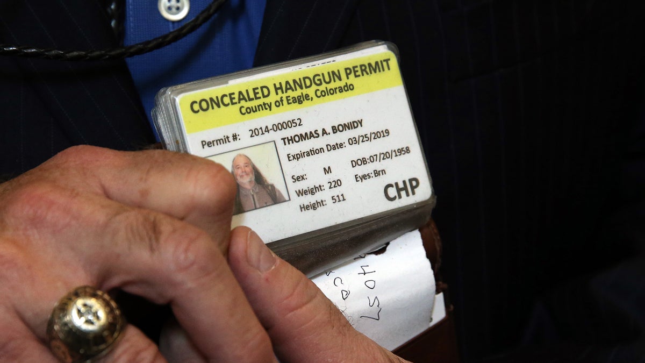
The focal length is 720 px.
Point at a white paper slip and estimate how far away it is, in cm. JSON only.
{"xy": [386, 291], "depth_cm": 25.9}
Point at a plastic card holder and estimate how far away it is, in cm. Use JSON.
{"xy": [310, 151], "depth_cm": 24.4}
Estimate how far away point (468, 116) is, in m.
0.342
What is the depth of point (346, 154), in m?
0.248
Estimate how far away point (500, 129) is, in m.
0.349
